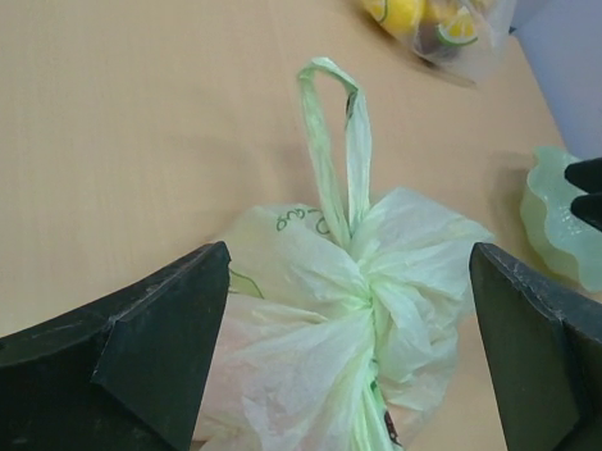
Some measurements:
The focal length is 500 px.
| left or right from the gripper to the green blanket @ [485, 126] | not visible |
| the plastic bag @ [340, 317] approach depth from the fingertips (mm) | 50 |
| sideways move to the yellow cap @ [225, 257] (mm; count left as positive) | no yellow cap visible |
